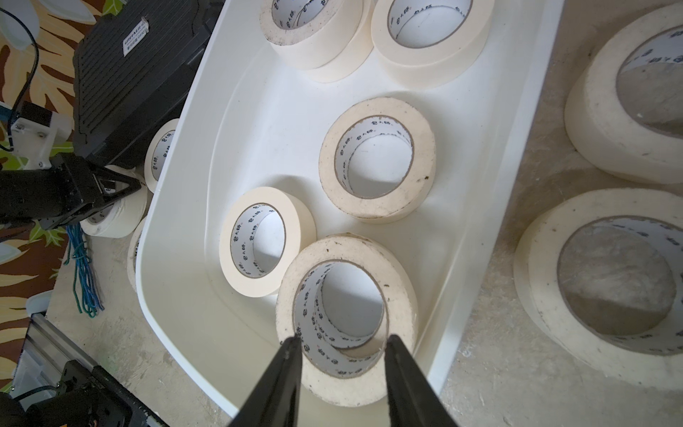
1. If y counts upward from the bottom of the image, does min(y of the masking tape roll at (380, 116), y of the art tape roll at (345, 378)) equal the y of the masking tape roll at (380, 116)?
no
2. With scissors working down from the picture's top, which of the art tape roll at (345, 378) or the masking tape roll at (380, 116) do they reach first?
the masking tape roll
